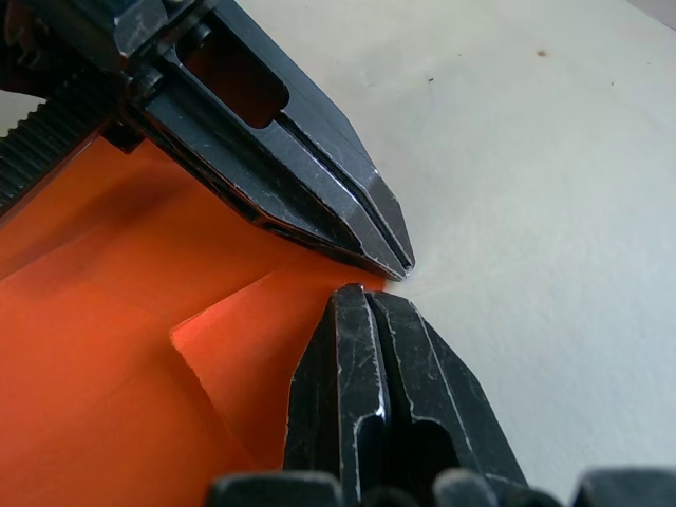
| pixel <393, 273> camera depth | 106 mm. |
| pixel <119, 302> z-depth | 103 mm. |
| direct distance pixel <541, 105>–pixel <393, 273> | 93 mm. |
| greater camera distance (pixel <527, 251>, pixel <541, 105>) | Pixel <541, 105>. |
| deeper of pixel <286, 259> and pixel <567, 74> | Pixel <567, 74>. |
| pixel <528, 391> observed depth | 93 mm. |
| pixel <286, 259>–pixel <527, 251> distance | 68 mm. |
